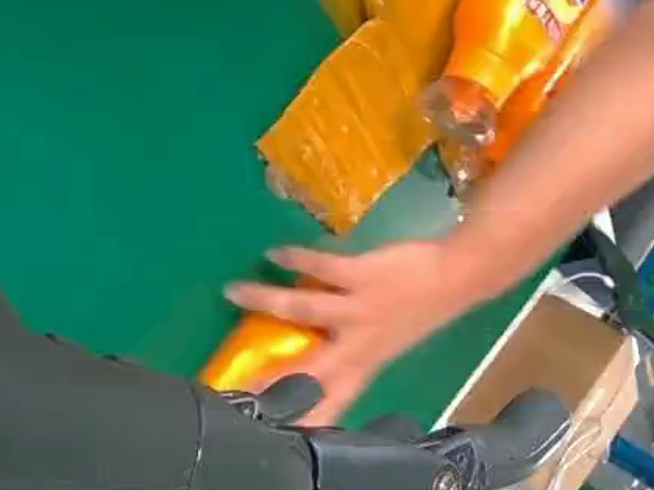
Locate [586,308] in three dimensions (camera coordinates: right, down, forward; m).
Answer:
(0.321, 0.078, 0.802)

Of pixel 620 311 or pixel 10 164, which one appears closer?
pixel 10 164

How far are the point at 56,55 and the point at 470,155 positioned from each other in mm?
327

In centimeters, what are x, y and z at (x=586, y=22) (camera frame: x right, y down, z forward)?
(20.8, -17.8, 52.3)

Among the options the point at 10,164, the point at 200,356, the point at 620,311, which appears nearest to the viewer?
the point at 10,164

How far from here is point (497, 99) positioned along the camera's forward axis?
18.37 inches

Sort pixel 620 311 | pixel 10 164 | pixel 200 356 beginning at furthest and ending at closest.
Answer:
pixel 620 311, pixel 200 356, pixel 10 164

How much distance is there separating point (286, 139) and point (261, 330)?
0.133 meters

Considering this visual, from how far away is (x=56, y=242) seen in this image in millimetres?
382

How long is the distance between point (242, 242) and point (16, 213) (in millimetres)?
150

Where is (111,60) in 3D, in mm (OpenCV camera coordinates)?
(-108, -94, 361)

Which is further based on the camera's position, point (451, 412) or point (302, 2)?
point (451, 412)

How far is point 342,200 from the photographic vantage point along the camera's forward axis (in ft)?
1.648

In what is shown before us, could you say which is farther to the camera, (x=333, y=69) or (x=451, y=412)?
(x=451, y=412)

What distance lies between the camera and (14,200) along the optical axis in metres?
0.358

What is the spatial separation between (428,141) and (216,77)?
7.54 inches

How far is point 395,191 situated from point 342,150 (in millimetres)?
87

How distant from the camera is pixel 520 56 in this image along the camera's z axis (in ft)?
1.515

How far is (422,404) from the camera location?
72.1cm

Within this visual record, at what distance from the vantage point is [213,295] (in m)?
0.473

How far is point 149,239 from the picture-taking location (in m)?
0.420

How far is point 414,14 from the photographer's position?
0.471m

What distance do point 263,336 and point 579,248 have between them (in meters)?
0.483
